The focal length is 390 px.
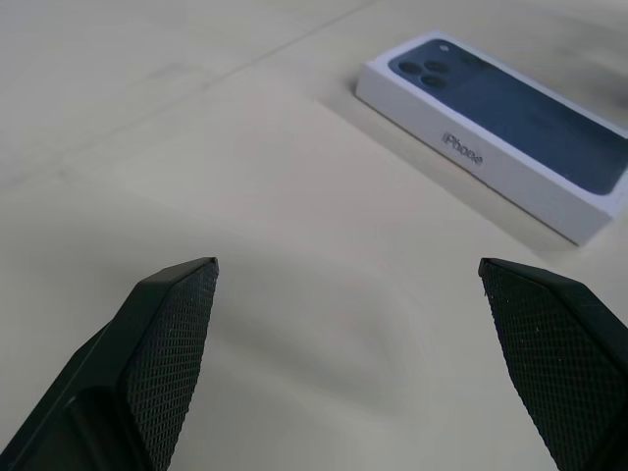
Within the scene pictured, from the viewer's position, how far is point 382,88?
0.265m

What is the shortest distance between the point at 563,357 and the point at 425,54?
0.267 metres

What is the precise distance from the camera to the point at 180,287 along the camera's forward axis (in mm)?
76

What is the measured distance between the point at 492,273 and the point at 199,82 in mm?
248

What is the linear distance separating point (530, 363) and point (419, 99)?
0.207m

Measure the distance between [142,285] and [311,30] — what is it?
32.3cm

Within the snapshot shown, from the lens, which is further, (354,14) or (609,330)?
(354,14)

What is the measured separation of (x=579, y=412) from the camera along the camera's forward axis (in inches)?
2.54

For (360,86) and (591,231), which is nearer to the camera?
(591,231)

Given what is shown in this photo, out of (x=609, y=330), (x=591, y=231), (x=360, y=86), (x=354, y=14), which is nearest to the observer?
(x=609, y=330)

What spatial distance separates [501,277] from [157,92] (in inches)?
10.01

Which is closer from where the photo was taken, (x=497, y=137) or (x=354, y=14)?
(x=497, y=137)

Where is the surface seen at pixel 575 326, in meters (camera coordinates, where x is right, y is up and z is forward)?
(0.045, -0.015, 0.066)

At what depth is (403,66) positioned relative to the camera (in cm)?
26.7

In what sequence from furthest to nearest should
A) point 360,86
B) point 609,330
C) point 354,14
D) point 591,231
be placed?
point 354,14, point 360,86, point 591,231, point 609,330

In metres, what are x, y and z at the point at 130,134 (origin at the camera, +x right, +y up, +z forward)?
(-0.114, 0.064, 0.235)

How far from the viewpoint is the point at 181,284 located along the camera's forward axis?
0.253 ft

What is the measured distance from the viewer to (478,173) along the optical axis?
0.242 meters

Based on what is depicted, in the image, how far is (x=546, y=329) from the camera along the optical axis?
0.074 m

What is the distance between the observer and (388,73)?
0.260 metres

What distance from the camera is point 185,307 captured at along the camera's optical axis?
79 millimetres

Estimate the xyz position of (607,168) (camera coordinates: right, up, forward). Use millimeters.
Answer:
(174, 42, 227)
